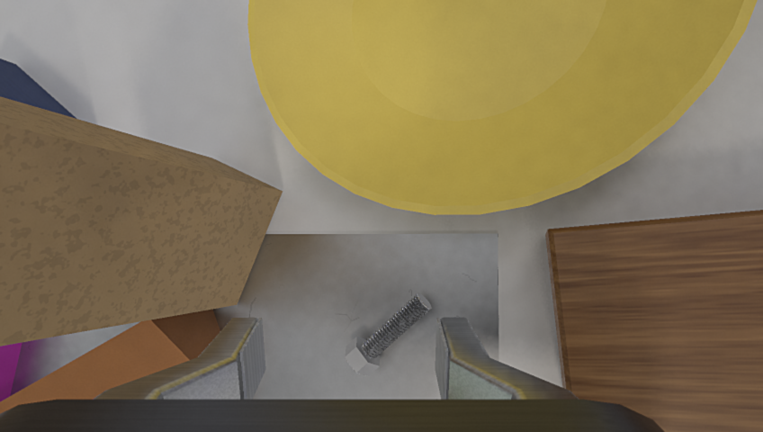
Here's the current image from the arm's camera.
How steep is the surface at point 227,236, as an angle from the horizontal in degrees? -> 90
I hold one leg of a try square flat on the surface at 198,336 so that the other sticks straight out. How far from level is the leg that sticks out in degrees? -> 0
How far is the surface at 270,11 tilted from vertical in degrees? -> 56
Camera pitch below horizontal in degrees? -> 69
